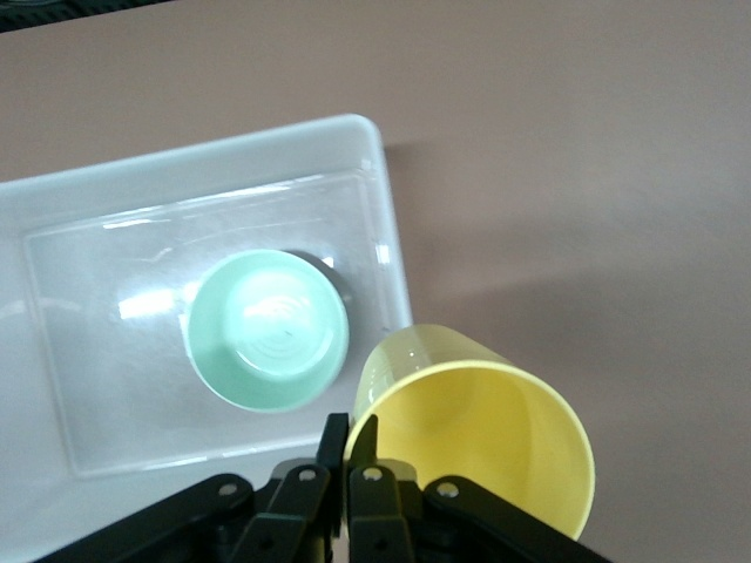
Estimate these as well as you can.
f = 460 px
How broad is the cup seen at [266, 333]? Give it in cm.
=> roughly 12.7 cm
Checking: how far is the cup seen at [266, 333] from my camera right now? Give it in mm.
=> roughly 376 mm
